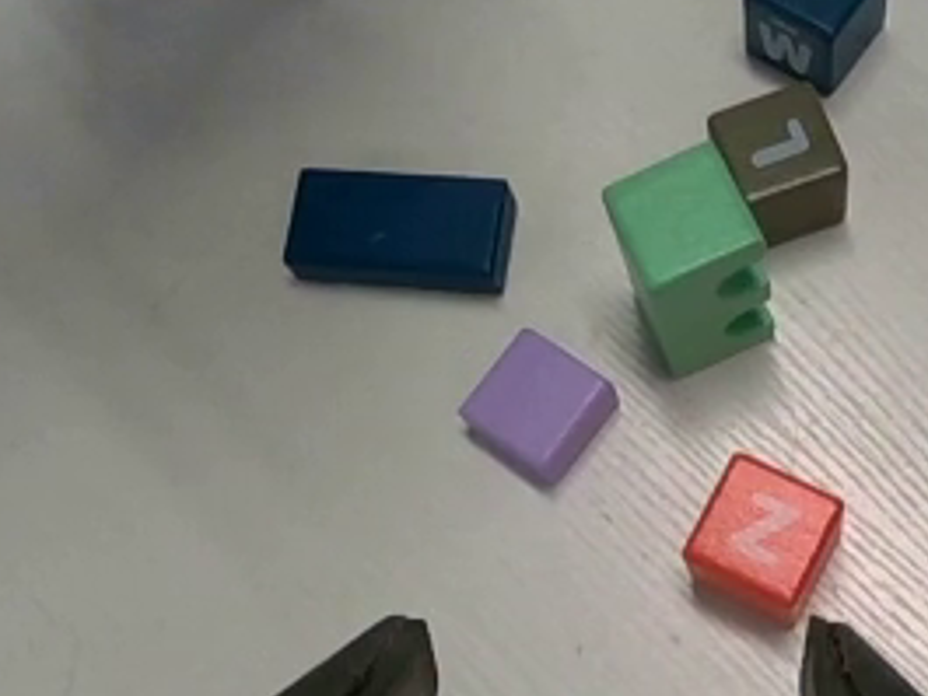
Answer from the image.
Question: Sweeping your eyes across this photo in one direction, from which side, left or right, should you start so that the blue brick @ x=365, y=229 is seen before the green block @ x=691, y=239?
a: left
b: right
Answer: a

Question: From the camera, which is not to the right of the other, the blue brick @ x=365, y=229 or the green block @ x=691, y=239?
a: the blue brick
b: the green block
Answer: a

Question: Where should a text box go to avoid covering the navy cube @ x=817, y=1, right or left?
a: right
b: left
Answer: b

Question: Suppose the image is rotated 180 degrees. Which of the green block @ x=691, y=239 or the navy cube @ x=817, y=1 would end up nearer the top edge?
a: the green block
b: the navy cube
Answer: a

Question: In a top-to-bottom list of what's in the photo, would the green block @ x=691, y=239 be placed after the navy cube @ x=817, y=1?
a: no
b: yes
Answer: b

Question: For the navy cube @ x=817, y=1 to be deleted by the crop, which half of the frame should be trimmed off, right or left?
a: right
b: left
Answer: a

